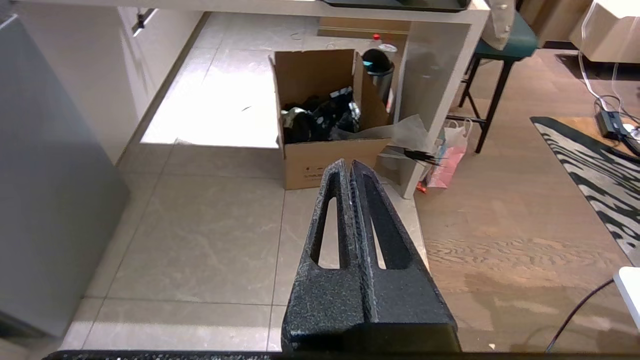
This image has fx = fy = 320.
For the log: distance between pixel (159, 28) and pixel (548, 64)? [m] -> 2.55
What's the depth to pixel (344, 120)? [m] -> 1.62
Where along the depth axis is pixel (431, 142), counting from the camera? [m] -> 1.14
